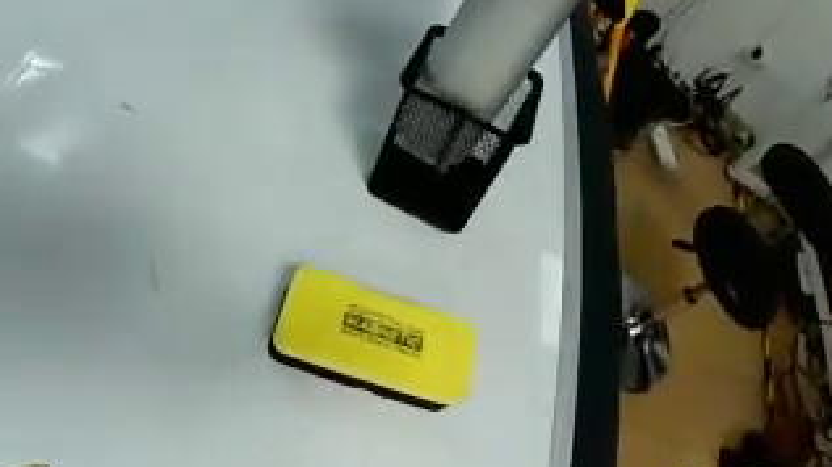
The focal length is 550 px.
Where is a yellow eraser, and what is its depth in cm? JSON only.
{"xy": [342, 331], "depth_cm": 28.7}
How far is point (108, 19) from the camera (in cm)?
37.0
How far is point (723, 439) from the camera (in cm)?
144.2
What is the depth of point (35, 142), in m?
0.301
